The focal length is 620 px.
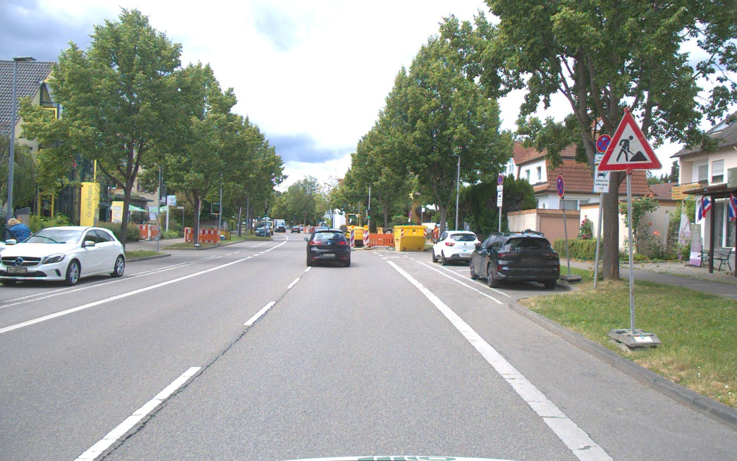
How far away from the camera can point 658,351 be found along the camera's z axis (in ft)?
24.4

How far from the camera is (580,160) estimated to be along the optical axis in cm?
1964

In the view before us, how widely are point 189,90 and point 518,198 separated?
81.5 feet

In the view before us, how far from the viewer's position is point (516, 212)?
1626 inches

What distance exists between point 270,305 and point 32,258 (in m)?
6.27

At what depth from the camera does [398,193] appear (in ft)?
237

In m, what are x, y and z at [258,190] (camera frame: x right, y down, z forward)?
(-12.54, -3.73, 67.01)

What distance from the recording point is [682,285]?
49.6 feet

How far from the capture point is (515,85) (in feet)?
61.0

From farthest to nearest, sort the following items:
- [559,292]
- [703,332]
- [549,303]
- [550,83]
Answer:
[550,83] → [559,292] → [549,303] → [703,332]

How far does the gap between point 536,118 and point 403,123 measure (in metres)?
21.7

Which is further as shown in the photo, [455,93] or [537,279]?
[455,93]

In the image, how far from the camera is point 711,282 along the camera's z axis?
656 inches

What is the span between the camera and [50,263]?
49.2ft

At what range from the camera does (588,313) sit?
10.7m

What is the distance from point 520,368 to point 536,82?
1390cm

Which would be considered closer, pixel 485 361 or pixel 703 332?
pixel 485 361

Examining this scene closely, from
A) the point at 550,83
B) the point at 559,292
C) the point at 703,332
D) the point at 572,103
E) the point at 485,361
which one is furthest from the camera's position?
the point at 550,83

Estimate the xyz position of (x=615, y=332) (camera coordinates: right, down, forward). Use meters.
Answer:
(3.23, 1.36, 8.32)

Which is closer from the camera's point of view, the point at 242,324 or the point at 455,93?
the point at 242,324

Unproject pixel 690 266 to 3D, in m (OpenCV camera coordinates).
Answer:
(11.13, 1.34, 21.85)

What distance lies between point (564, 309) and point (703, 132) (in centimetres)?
836

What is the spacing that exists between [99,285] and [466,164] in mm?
31586
